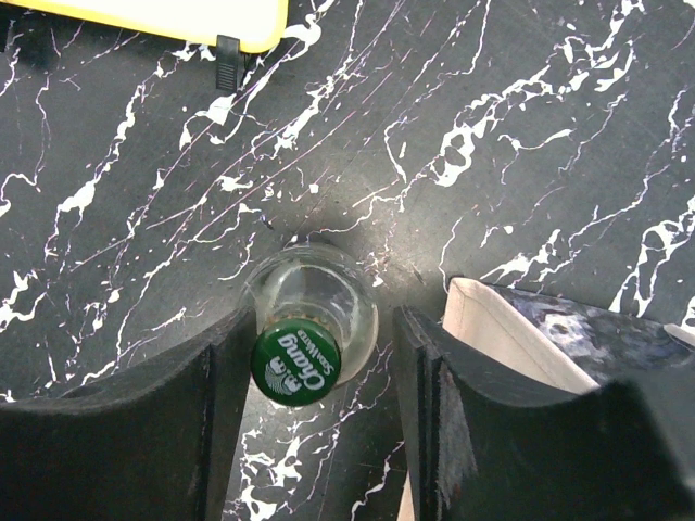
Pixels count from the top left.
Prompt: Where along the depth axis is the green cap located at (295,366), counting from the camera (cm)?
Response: 12.6 cm

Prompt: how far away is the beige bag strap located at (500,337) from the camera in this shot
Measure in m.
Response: 0.234 m

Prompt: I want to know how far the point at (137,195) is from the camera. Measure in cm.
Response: 28.2 cm

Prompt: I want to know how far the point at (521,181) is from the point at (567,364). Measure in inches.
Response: 6.3 in

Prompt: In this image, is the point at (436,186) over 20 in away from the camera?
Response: no

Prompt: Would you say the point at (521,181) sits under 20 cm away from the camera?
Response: no

